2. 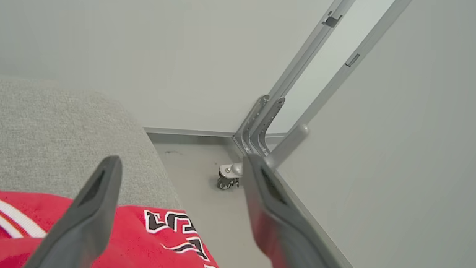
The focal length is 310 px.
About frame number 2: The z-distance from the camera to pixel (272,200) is 9 centimeters.
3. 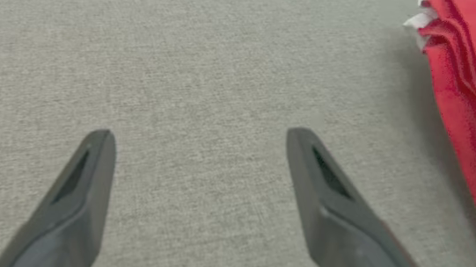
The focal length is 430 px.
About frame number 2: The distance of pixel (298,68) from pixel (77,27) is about 57 centimeters.
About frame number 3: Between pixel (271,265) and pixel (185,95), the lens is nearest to pixel (271,265).
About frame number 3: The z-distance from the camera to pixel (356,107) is 22 centimeters.
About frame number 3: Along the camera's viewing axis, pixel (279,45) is 26 centimeters out.
